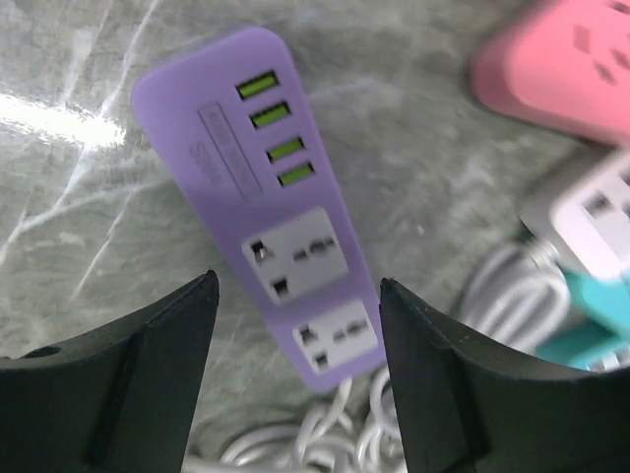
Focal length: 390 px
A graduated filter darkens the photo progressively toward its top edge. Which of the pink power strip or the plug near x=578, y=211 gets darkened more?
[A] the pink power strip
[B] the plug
A

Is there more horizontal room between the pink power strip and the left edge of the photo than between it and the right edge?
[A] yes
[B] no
A

